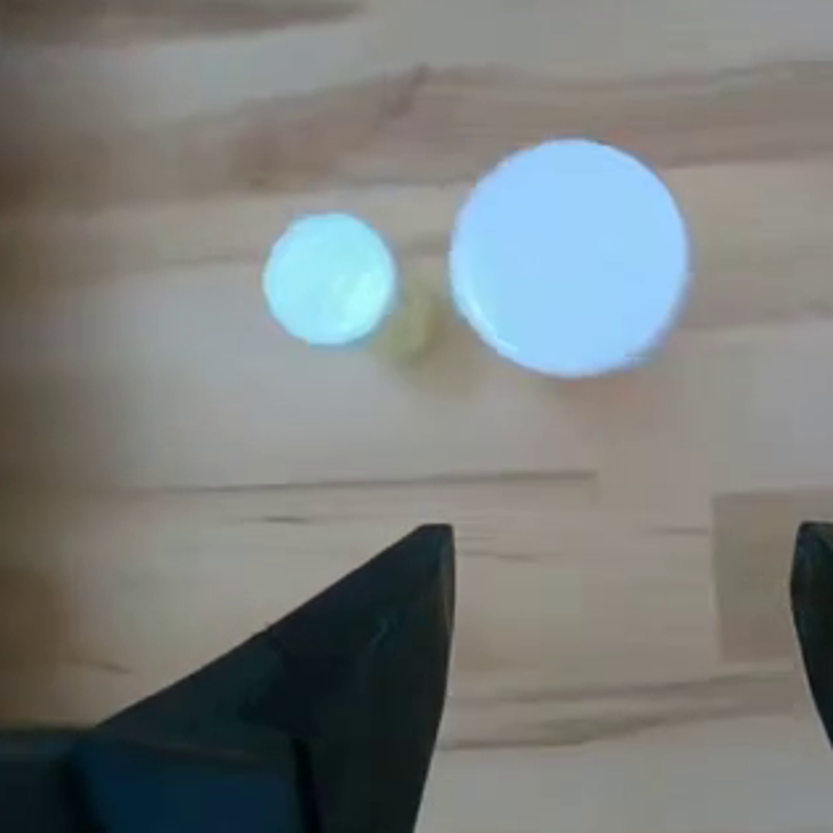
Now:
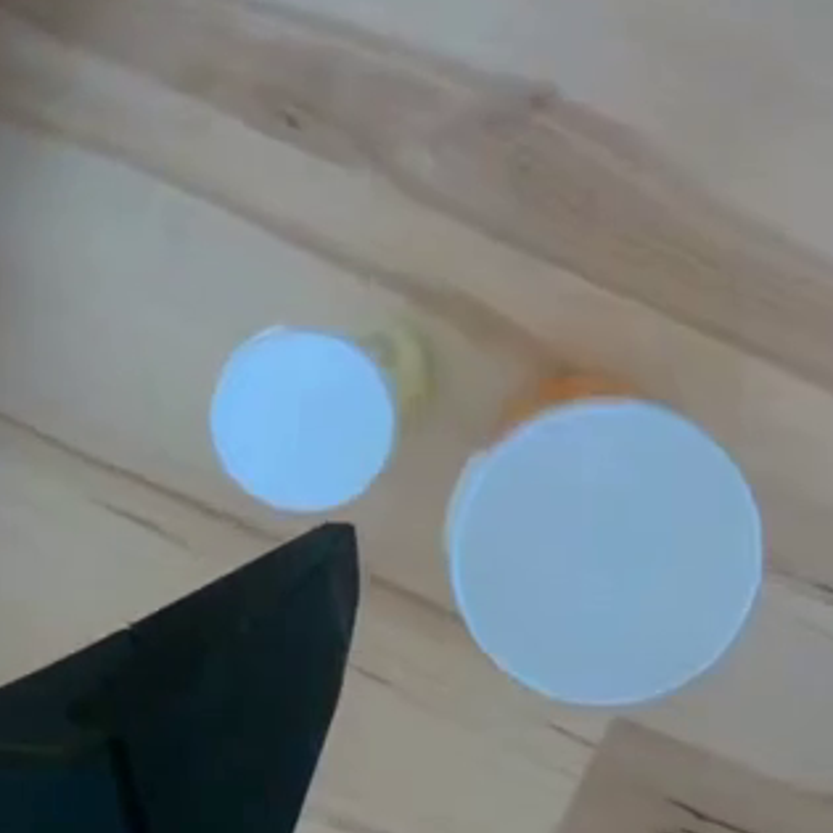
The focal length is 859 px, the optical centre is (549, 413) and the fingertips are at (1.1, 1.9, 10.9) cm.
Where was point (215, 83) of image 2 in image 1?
[202, 184]
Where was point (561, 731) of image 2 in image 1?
[678, 530]
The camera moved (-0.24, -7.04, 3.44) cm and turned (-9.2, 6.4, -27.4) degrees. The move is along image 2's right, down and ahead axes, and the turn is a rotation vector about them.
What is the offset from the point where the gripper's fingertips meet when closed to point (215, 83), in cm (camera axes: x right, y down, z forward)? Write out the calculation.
In image 1: (202, 184)
Lens distortion: small
Without the rotation = (202, 184) rotated by (9.2, -6.4, 27.4) degrees = (258, -161)
Parallax in y = -161 - 83 = -244 px
Pixels from centre = -161 - 413 = -574 px
Depth = (focal length · move down - pixels from centre · move ahead) / parallax = (859 · (-7.04) - (-574) · 3.44) / (-244) = (-6047.36 - (-1974.56)) / (-244) = -4072.8 / (-244) = 16.7 cm
Right of the camera = (x - centre x) · depth / focal length = (215 - 549) · 16.7 / 859 = -6.5 cm
Down from the camera = (y - centre y) · depth / focal length = (83 - 413) · 16.7 / 859 = -6.4 cm
From the fingertips = (right, down, depth) - fingertips = (-6.5, -6.4, 16.7) - (1.1, 1.9, 10.9) = (-7.6, -8.3, 5.8) cm
Between the fingers? no
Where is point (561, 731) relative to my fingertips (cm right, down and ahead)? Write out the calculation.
In image 1: (678, 530)
Lens distortion: small
Without the rotation = (678, 530) rotated by (9.2, -6.4, 27.4) degrees = (549, 419)
Parallax in y = 419 - 731 = -312 px
Pixels from centre = 419 - 413 = 6 px
Depth = (focal length · move down - pixels from centre · move ahead) / parallax = (859 · (-7.04) - 6 · 3.44) / (-312) = (-6047.36 - 20.64) / (-312) = -6068 / (-312) = 19.4 cm
Right of the camera = (x - centre x) · depth / focal length = (561 - 549) · 19.4 / 859 = 0.3 cm
Down from the camera = (y - centre y) · depth / focal length = (731 - 413) · 19.4 / 859 = 7.2 cm
From the fingertips = (right, down, depth) - fingertips = (0.3, 7.2, 19.4) - (1.1, 1.9, 10.9) = (-0.8, 5.3, 8.5) cm
Between the fingers? no
